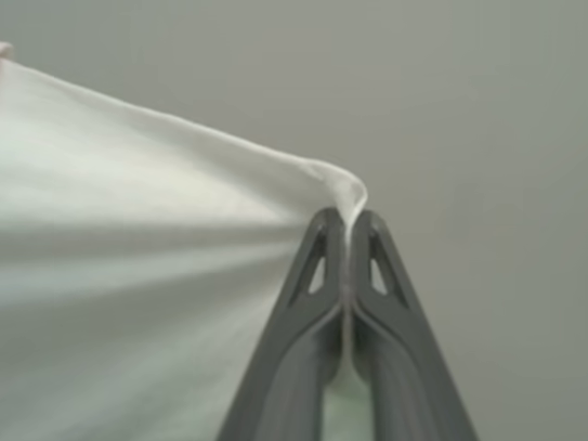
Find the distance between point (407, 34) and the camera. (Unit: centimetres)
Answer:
40.2cm
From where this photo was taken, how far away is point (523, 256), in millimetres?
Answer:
428mm
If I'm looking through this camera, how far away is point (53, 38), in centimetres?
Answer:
46.6cm
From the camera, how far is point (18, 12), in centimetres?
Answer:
46.4cm
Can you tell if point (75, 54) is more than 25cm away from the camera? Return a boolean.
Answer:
true
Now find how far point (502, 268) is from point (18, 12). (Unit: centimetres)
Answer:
47.4cm
